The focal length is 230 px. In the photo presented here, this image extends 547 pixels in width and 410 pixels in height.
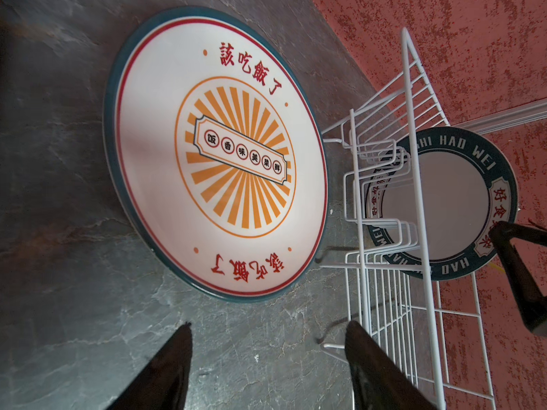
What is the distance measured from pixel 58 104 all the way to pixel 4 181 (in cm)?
4.4

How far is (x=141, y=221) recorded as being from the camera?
0.112 meters

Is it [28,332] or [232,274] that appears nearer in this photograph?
[28,332]

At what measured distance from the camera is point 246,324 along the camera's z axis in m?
0.190

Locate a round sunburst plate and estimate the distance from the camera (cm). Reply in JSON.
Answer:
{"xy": [217, 152], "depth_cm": 17.3}

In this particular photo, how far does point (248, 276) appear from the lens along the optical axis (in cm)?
16.6

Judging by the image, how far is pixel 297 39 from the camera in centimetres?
29.4

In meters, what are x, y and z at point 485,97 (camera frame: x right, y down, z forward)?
(0.493, -0.235, 0.545)

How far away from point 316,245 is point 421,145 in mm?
218

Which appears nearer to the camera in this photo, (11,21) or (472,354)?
(11,21)

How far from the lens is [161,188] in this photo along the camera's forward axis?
0.451 ft

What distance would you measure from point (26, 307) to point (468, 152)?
0.386m

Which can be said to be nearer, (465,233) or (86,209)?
(86,209)

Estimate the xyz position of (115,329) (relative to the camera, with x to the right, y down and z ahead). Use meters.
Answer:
(-0.087, 0.064, 0.126)

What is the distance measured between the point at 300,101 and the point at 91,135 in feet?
0.594

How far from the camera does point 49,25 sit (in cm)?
11.9

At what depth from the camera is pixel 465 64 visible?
17.95 inches

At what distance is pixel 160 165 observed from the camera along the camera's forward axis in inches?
5.51
